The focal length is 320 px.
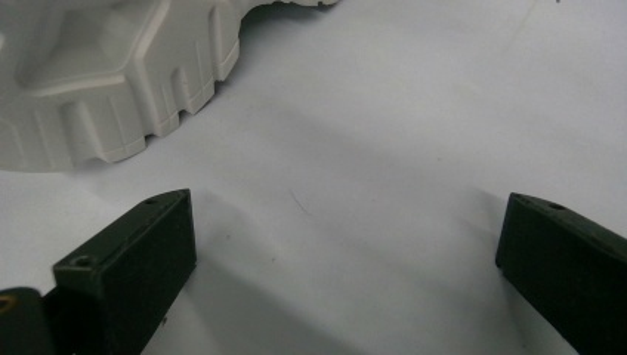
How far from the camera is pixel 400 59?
17.4 centimetres

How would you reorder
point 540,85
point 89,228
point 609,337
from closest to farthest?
point 609,337, point 89,228, point 540,85

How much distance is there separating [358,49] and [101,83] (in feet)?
0.409

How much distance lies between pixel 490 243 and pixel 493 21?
0.445 ft

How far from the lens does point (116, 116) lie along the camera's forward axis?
13.3cm

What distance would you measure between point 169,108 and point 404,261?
0.122 metres

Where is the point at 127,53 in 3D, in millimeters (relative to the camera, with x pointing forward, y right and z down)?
(125, -73, -48)

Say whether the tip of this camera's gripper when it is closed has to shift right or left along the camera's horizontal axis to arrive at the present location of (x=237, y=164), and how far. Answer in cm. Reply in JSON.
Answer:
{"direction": "left", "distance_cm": 4.3}

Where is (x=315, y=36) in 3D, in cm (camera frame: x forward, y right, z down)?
(18.3, 0.2, -8.0)

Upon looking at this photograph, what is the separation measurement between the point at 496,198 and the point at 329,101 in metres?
0.088

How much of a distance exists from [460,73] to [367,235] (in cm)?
10.4

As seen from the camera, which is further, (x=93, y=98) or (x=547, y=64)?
(x=547, y=64)

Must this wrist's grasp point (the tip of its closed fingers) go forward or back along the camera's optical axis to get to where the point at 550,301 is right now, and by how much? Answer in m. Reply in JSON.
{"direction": "back", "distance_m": 0.035}

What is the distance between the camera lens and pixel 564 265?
0.073 metres

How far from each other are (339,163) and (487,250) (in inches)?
2.73

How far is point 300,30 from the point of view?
0.185 m

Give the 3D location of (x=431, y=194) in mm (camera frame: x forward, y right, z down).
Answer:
(137, 50, 7)

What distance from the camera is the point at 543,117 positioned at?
0.506 feet

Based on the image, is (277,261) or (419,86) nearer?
(277,261)

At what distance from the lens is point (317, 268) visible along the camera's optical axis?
0.124 meters

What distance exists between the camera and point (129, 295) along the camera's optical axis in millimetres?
65

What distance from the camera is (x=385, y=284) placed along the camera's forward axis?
12.1 cm

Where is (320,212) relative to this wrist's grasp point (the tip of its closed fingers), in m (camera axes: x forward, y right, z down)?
(0.022, -0.006, 0.008)

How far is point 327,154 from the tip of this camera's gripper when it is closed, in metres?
0.039

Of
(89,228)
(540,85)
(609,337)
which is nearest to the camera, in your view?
(609,337)

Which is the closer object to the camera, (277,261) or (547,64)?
(277,261)

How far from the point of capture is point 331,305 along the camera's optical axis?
0.118 metres
